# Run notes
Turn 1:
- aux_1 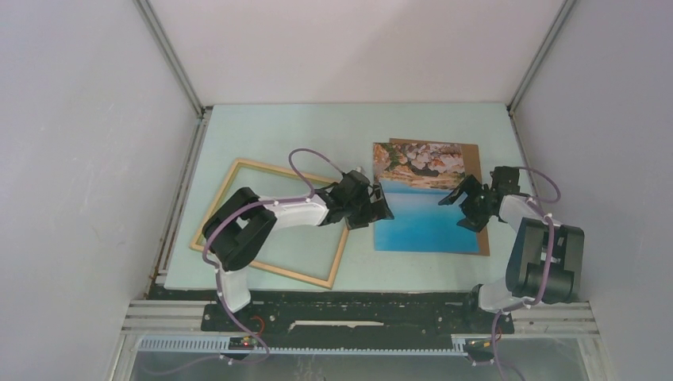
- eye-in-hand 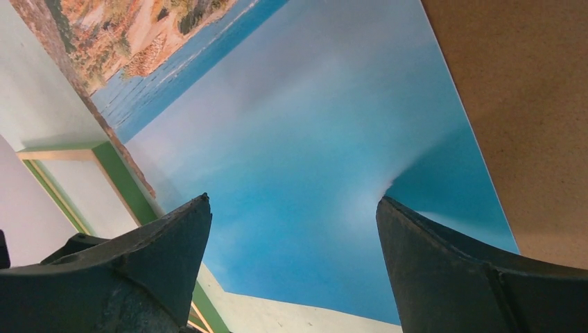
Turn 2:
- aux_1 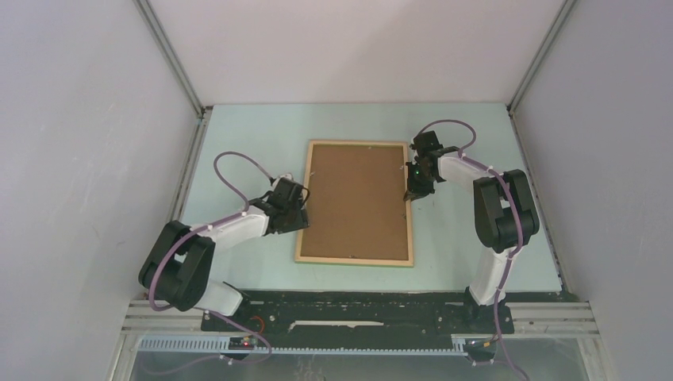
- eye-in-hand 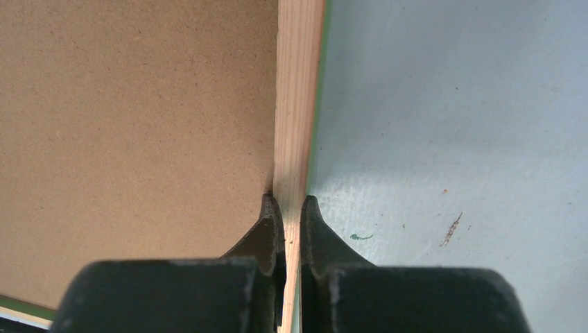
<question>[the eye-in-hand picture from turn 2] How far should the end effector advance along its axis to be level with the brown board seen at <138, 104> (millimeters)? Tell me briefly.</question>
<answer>Roughly 40 mm.</answer>
